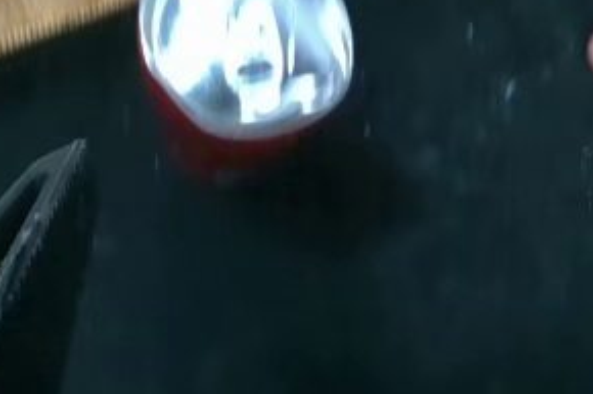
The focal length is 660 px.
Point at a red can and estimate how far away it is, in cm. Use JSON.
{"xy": [246, 33], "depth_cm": 17.0}
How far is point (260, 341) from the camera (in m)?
0.309
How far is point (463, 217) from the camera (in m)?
0.328
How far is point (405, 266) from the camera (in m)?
0.322
